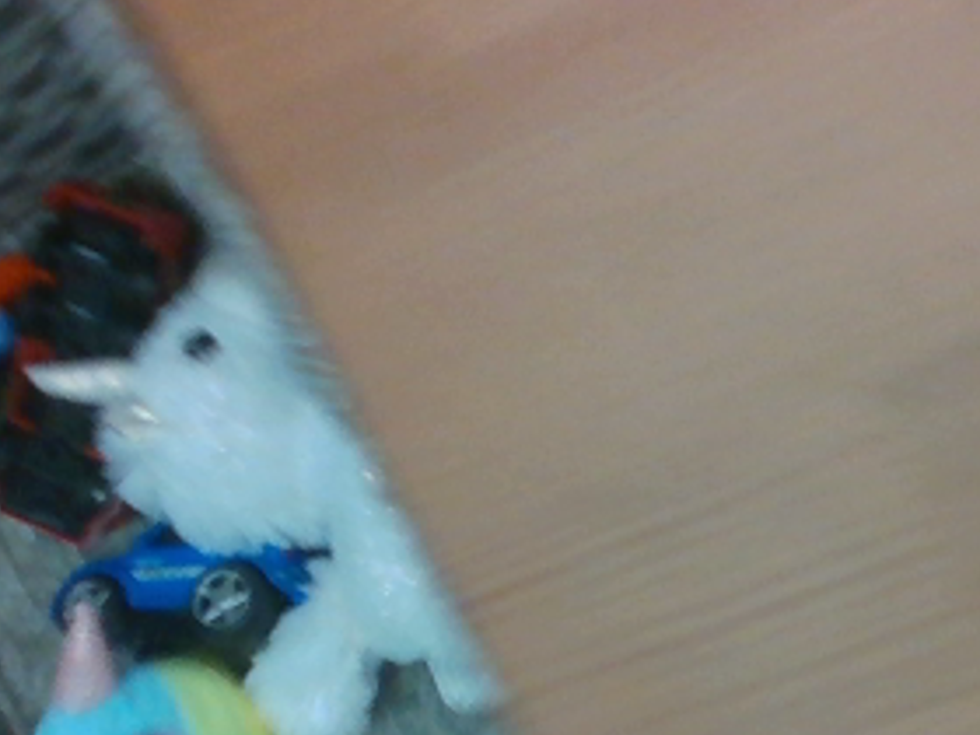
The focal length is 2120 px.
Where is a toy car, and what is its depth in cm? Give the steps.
Position in the image: (162, 582)
Edge pixels: (76, 574), (286, 608)
Size in pixels = √((286 - 76)² + (608 - 574)²) = 213 px
Real size ≈ 7.9 cm
Depth = focal length · real size / size in pixels = 2120 · 7.9 / 213 = 78.6 cm
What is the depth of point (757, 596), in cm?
28.0
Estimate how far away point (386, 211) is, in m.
0.283
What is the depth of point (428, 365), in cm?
28.6
